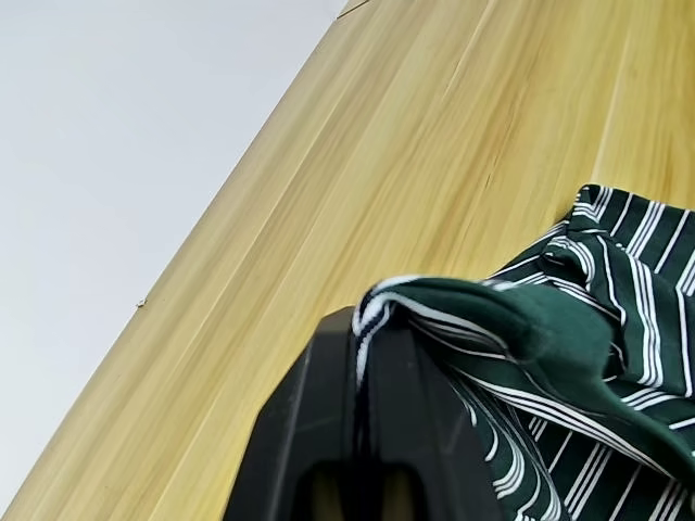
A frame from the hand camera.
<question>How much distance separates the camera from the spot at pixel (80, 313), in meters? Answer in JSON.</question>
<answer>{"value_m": 0.549}</answer>
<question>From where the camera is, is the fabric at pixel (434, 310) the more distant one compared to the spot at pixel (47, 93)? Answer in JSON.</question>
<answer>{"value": false}</answer>
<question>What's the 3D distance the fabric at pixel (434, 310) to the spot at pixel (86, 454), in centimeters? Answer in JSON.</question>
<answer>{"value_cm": 65.0}</answer>
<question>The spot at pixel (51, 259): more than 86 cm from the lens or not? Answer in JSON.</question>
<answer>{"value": false}</answer>
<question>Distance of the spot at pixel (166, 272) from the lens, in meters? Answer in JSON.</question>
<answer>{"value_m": 0.669}</answer>
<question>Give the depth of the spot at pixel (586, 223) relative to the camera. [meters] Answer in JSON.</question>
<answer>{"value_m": 0.246}</answer>
